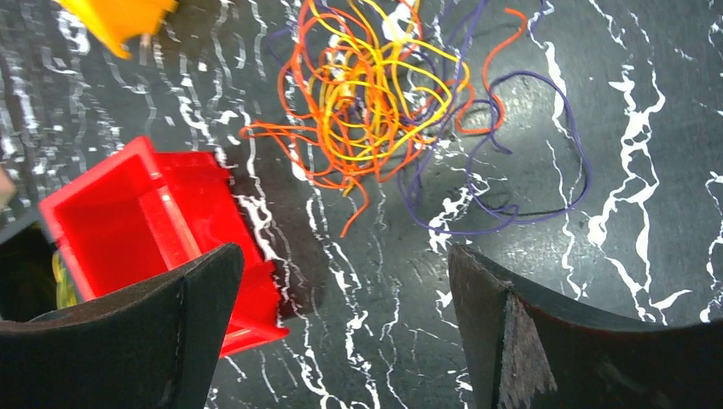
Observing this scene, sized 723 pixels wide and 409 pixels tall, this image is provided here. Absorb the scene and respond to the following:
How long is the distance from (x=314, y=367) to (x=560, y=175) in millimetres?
259

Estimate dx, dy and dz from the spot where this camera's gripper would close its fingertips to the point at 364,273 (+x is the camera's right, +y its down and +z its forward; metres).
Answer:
(0.010, 0.036, 0.156)

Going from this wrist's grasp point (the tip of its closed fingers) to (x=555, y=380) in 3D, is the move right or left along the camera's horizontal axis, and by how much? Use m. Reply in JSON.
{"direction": "right", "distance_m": 0.044}

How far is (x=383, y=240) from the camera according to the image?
0.295 meters

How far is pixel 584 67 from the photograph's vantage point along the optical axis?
9.30 inches

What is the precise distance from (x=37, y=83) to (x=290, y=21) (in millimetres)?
289

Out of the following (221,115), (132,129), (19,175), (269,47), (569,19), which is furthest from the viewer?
(19,175)

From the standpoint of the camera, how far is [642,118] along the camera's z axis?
23.1 cm

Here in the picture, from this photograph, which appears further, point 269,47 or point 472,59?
point 269,47

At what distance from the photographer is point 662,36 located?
0.222 m

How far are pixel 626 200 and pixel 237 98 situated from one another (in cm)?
30.1

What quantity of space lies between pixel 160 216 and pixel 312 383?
212 millimetres

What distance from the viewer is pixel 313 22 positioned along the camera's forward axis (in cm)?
28.0

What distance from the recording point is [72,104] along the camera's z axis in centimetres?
36.5

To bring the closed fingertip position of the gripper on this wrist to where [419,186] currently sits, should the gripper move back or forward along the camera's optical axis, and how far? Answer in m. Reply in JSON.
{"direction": "forward", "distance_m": 0.131}

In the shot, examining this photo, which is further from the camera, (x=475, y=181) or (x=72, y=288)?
(x=72, y=288)

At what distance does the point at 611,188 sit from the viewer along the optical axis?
0.243 m

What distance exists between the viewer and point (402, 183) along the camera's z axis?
0.283 metres

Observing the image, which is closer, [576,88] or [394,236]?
[576,88]

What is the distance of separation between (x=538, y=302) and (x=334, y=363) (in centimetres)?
27.8

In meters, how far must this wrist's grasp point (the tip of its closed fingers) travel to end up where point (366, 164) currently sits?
0.146

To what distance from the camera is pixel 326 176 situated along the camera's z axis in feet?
0.982

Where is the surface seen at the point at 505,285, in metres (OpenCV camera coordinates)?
(0.038, 0.020, 0.097)

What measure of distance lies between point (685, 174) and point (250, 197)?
1.036ft

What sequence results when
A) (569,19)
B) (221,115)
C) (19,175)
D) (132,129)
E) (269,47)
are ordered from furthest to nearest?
(19,175), (132,129), (221,115), (269,47), (569,19)

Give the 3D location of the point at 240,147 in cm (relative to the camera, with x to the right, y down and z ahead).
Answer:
(-10.5, -5.2, 31.9)

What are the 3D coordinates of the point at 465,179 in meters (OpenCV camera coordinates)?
(0.075, -0.021, 0.269)
